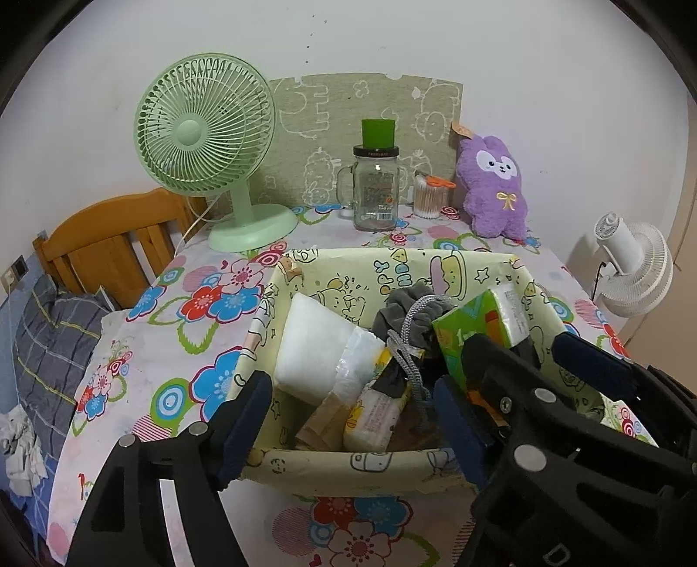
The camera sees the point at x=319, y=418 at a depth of 134 millimetres.
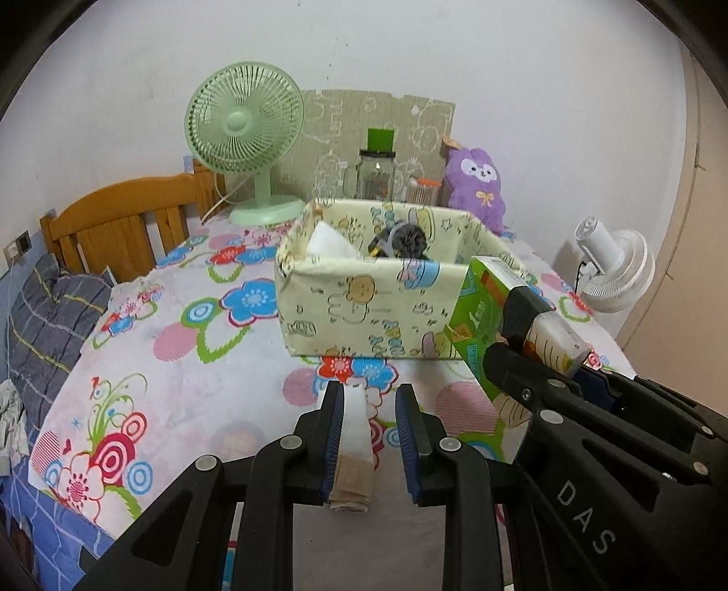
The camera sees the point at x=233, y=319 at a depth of 277 millimetres.
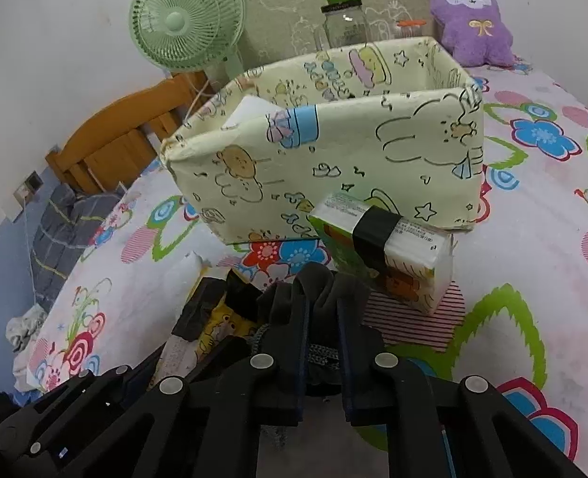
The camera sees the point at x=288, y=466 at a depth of 112 millimetres.
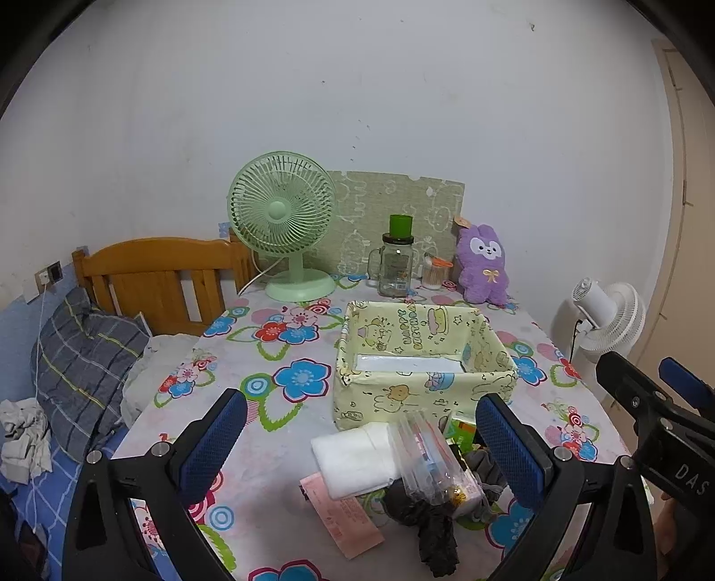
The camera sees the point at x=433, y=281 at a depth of 688 millimetres.
